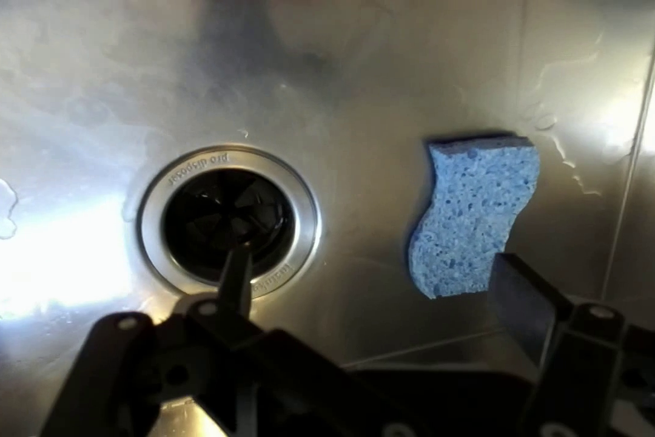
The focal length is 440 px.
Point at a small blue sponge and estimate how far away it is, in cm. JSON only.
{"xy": [486, 169], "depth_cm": 27.9}
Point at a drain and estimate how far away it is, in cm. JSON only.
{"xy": [227, 201], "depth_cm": 32.1}
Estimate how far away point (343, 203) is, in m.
0.298
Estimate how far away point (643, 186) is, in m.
0.319
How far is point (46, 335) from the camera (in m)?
0.309
